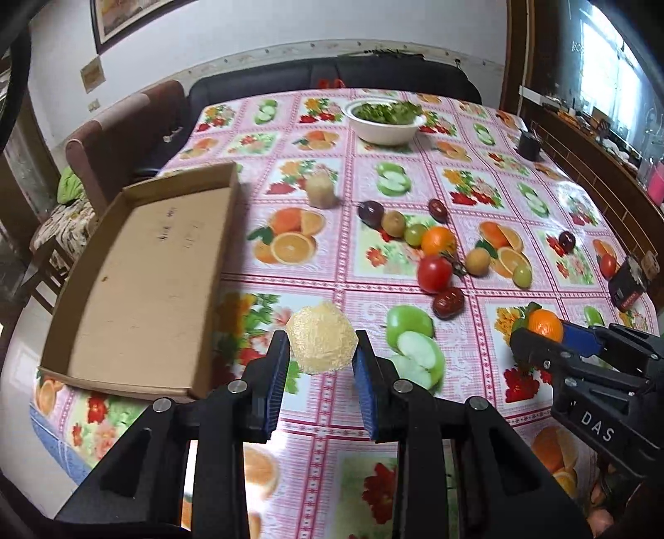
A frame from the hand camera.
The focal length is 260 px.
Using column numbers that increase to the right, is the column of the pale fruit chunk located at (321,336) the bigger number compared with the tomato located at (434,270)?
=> No.
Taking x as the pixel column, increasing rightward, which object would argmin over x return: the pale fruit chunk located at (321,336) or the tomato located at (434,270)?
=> The pale fruit chunk.
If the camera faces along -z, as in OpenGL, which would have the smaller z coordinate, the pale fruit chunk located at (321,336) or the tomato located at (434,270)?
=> The tomato.
